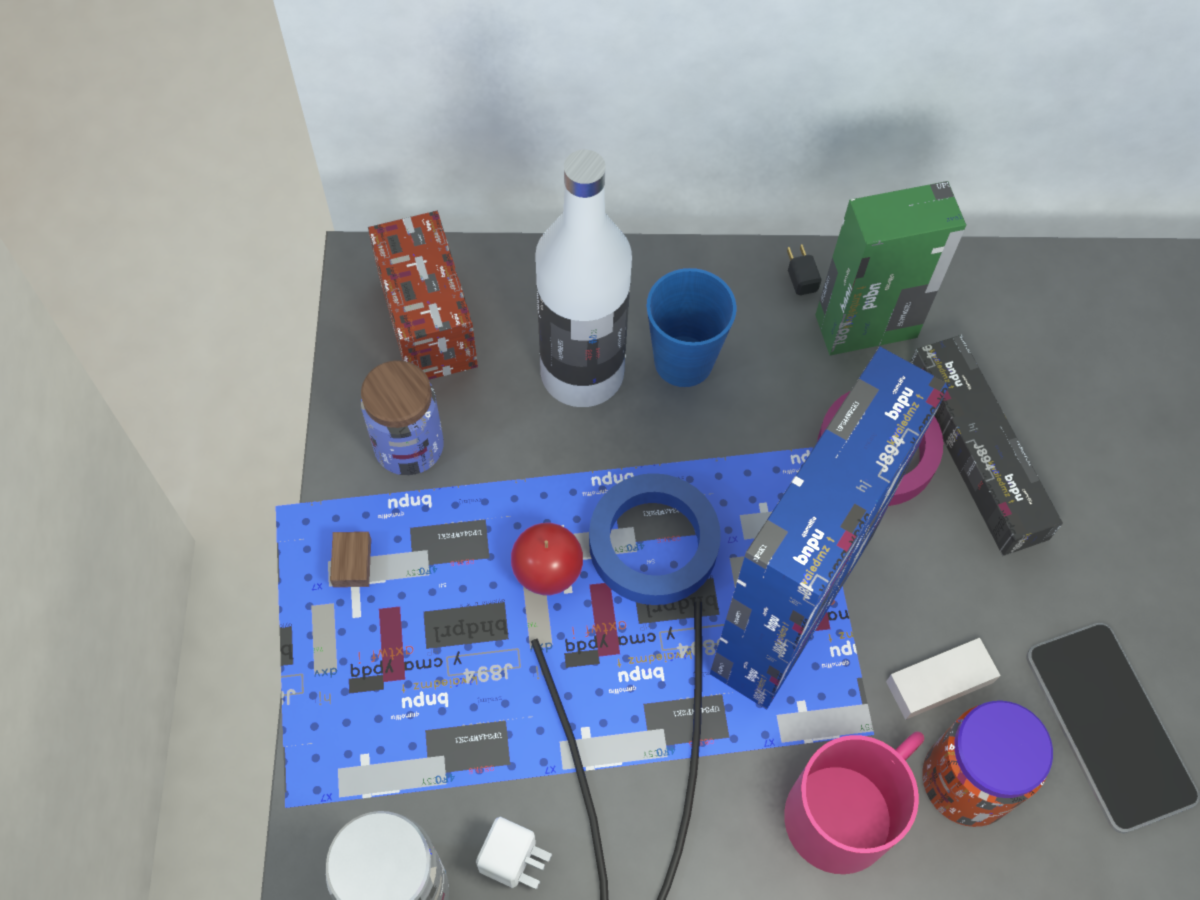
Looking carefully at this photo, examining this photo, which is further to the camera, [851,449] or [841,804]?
[841,804]

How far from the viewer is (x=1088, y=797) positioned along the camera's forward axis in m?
1.125

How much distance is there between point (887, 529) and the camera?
1.222m

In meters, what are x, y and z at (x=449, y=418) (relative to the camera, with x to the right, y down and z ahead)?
(-0.134, -0.028, 1.261)

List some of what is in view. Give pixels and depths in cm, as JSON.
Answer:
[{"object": "plug", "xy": [804, 273], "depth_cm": 130.6}, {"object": "box", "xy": [424, 294], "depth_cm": 122.3}]

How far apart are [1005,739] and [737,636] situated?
20.7 cm

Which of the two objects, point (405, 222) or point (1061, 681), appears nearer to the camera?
point (1061, 681)

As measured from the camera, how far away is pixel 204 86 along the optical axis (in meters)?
2.445

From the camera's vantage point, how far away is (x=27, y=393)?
1.444 m

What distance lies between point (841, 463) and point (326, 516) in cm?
48.4

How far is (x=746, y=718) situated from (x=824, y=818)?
99mm

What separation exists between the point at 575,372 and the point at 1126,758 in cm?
54.6

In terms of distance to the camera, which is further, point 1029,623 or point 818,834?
point 1029,623

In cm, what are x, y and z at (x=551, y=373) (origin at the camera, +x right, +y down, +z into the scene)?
(-4.2, -6.7, 123.5)

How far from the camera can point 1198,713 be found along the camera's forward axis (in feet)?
3.794

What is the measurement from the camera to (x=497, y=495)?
4.032 feet

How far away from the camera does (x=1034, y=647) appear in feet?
3.838

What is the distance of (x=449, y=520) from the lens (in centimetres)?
121.8
